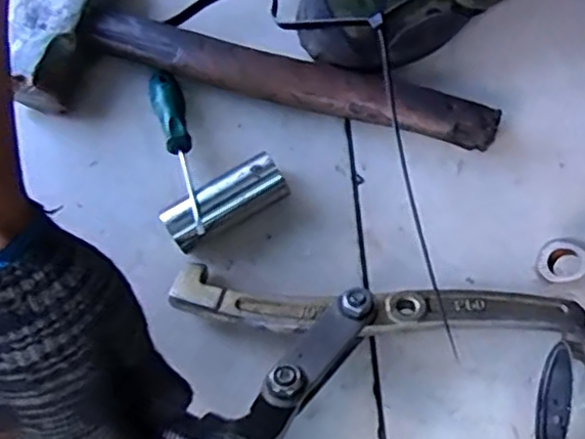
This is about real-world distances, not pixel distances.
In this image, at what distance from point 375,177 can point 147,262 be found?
0.538 ft

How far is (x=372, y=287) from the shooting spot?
445mm

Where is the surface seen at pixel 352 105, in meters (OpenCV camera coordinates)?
(0.044, -0.078, 0.460)

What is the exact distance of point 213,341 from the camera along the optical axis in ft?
1.482

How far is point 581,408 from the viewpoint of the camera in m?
0.321

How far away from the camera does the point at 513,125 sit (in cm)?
46.6

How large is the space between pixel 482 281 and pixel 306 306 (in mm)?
118

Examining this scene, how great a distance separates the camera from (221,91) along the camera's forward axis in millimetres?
503

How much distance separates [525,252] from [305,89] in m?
0.185

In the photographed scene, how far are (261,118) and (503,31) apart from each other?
0.198 metres

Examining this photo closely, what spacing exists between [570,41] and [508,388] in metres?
0.265

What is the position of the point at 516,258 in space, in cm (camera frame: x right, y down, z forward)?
(15.4, 2.6, 44.1)

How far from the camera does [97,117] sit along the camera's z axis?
0.504 metres

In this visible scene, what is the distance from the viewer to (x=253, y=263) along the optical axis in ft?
1.511

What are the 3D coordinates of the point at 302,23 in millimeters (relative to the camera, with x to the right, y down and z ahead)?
(10, -137, 471)

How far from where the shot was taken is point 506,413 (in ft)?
1.349

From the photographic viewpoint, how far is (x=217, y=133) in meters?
0.497
